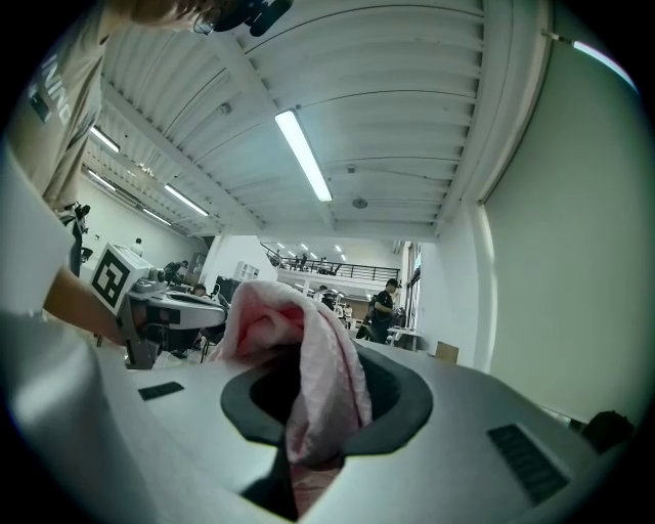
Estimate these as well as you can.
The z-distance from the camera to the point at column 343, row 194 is 2.3 meters.
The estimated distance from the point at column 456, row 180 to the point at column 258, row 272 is 5.8 meters.
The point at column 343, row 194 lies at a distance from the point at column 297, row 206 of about 1.0 meters.
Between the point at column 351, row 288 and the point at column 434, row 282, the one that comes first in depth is the point at column 434, row 282.
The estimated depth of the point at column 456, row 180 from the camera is 1.4 meters.
